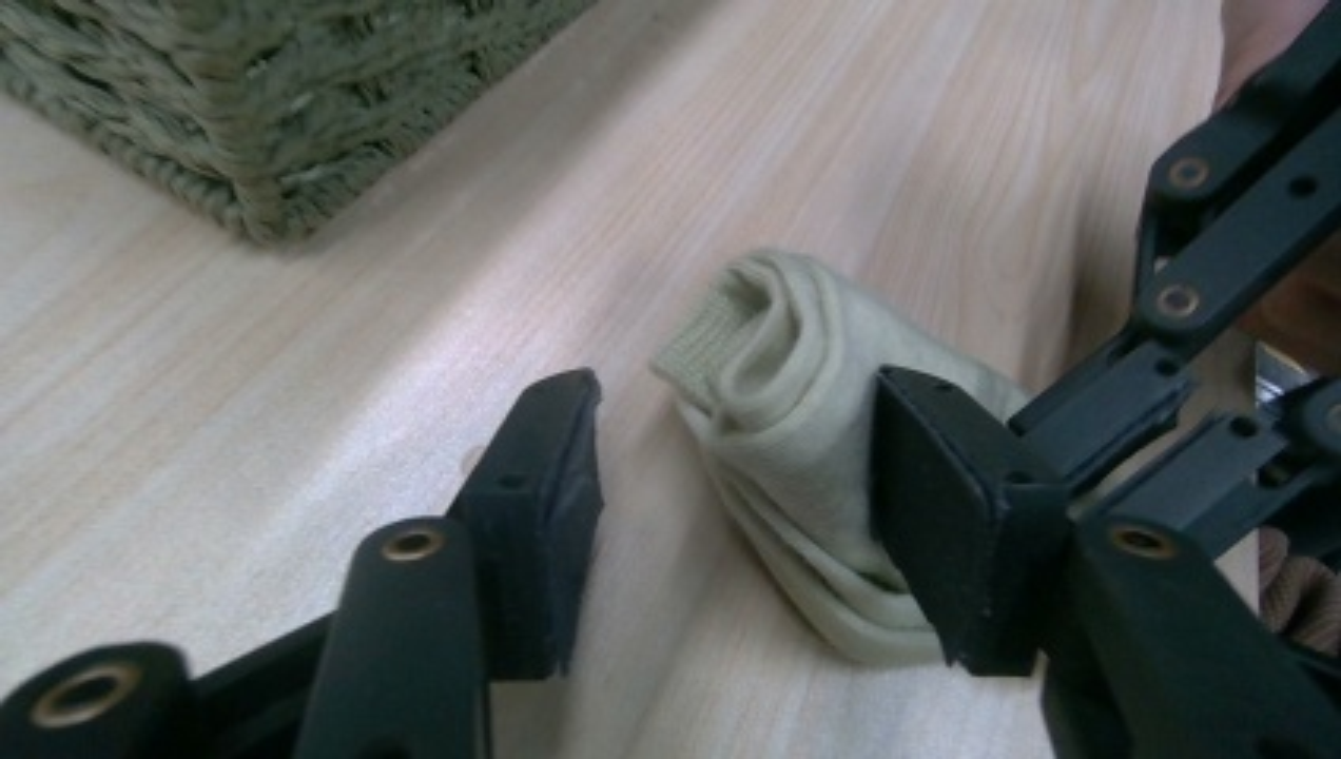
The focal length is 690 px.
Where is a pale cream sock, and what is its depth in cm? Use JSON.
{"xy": [785, 343], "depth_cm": 9.3}
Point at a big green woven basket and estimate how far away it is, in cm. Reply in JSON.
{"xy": [257, 102], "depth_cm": 9.6}
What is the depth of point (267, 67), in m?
0.096
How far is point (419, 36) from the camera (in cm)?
12.2
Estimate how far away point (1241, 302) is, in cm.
9.8
